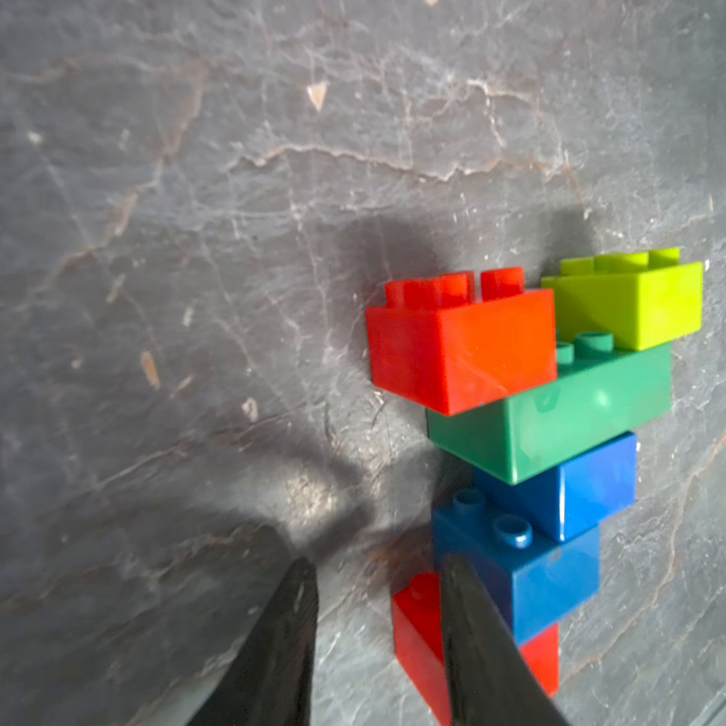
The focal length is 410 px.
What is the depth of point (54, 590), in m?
0.077
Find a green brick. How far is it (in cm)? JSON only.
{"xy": [610, 391], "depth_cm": 10.2}
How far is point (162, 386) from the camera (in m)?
0.082
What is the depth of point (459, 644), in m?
0.074
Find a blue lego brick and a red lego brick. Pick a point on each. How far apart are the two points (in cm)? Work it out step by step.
Blue lego brick: at (542, 576), depth ≈ 9.6 cm
Red lego brick: at (461, 349), depth ≈ 7.9 cm
Offset across the image ≈ 5.5 cm
Depth offset = 9.6 - 7.9 = 1.7 cm
Distance = √(offset across the image² + depth offset²) = √(5.5² + 1.7²) = 5.8 cm
